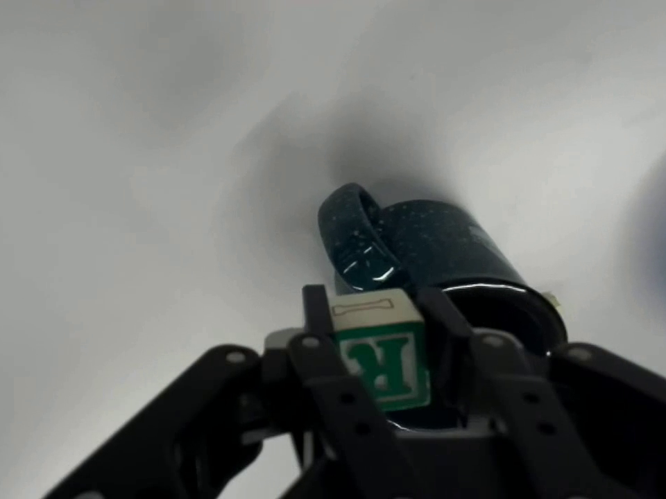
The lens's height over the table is 0.266 m.
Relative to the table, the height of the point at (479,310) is 0.096 m.
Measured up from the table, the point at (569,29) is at 0.000 m.
